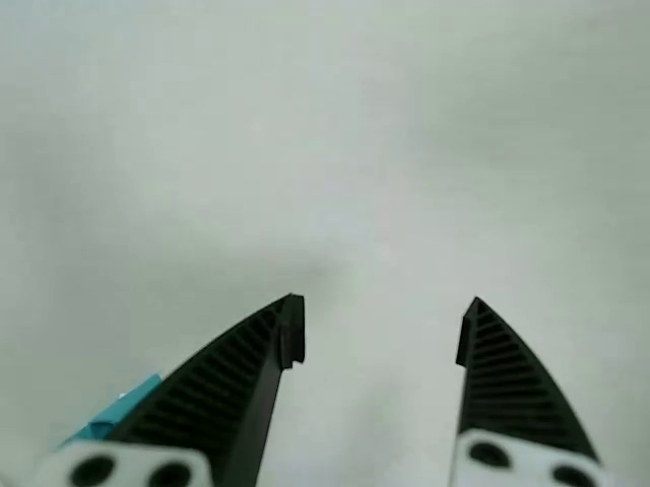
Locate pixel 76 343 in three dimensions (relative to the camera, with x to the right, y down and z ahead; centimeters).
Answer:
(-11.0, 4.5, 20.5)

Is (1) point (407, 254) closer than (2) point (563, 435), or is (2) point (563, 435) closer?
(2) point (563, 435)

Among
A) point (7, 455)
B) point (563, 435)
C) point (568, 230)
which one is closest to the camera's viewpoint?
point (563, 435)

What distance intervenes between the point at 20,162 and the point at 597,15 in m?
0.238

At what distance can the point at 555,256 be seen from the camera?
17.2 centimetres

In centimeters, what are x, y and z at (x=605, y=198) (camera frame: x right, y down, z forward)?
(10.2, -1.6, 16.7)

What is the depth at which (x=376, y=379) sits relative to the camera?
0.186 meters

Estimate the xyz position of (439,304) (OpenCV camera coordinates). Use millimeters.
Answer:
(45, 24, 180)

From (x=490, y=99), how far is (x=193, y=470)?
15.5cm

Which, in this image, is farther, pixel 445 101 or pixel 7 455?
pixel 7 455

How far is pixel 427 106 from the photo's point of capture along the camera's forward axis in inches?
6.85

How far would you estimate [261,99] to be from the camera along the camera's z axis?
18.3 cm

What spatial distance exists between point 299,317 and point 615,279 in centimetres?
12.2

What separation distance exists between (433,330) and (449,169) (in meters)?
0.063

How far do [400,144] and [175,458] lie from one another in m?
0.137

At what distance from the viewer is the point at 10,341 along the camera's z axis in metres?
0.210

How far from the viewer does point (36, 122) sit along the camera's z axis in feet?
0.652

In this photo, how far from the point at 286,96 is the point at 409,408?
13.4 centimetres

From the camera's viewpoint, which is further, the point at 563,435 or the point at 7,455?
the point at 7,455

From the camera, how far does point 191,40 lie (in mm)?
185

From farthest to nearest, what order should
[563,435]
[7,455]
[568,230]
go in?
1. [7,455]
2. [568,230]
3. [563,435]

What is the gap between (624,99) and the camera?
0.536ft

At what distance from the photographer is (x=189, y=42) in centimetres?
18.5
